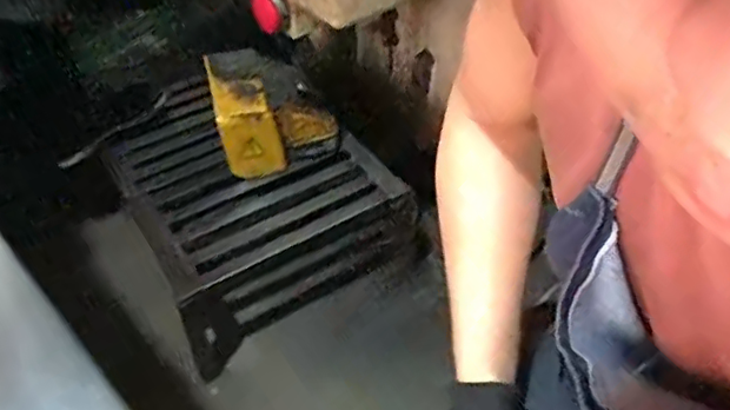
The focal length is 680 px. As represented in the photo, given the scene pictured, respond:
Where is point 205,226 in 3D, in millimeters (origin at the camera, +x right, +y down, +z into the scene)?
(-279, 38, 1189)

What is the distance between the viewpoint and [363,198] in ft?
4.199

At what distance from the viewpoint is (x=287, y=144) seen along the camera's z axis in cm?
130.5

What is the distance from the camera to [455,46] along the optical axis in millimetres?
1413

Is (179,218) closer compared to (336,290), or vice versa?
(179,218)

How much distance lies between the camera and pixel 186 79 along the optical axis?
4.806 feet

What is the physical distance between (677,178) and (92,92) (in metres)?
1.258

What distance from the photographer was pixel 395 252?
1.354 metres

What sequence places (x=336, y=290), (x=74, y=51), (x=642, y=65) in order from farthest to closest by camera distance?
(x=336, y=290) > (x=74, y=51) > (x=642, y=65)

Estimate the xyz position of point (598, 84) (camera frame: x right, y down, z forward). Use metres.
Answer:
(0.103, -0.053, 0.301)

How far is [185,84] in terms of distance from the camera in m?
1.457

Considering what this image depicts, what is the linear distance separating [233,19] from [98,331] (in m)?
0.674

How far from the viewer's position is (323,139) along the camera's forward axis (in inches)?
52.03

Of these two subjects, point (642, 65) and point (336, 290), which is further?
point (336, 290)

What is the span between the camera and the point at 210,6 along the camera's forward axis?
132.0 centimetres

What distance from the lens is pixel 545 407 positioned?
52.1 centimetres

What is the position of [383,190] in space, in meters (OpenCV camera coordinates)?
(0.035, -0.028, 1.293)

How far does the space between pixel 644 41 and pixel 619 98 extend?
0.025m

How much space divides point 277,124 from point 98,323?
0.471 meters

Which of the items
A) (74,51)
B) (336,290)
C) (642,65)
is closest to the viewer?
(642,65)

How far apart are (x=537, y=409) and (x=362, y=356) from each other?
868mm

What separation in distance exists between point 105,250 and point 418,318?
0.620m

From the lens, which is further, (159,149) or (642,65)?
(159,149)
